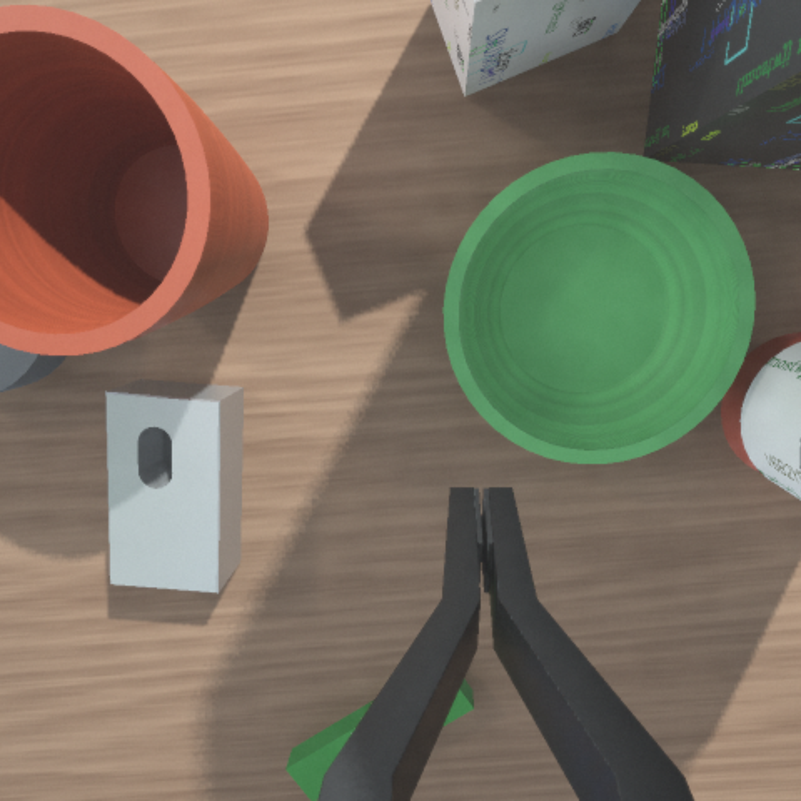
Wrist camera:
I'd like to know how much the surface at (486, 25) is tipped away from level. 90°
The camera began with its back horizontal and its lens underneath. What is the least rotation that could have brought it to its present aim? 12°
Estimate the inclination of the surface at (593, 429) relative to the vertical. 33°
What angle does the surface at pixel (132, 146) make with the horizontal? 82°
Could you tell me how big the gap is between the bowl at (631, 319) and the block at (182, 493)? 70 mm
